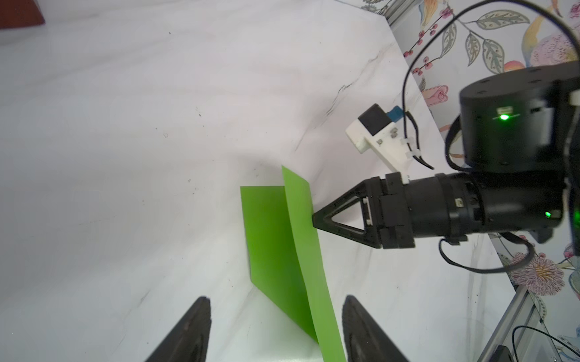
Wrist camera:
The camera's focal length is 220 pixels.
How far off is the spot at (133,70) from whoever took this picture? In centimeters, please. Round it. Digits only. 23
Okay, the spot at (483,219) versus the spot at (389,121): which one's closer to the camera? spot at (483,219)
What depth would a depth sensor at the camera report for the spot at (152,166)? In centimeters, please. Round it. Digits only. 21
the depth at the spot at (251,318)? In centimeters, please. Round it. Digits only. 22
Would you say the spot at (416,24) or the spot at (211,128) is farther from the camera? spot at (416,24)
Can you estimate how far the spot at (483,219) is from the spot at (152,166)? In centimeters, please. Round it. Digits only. 31
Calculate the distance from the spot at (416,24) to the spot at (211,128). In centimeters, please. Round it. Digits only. 67
